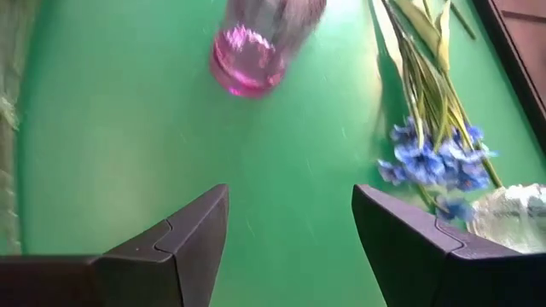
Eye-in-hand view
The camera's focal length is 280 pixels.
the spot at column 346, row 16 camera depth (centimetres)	31.5
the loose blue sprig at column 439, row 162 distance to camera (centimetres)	23.9
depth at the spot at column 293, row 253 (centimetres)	21.6
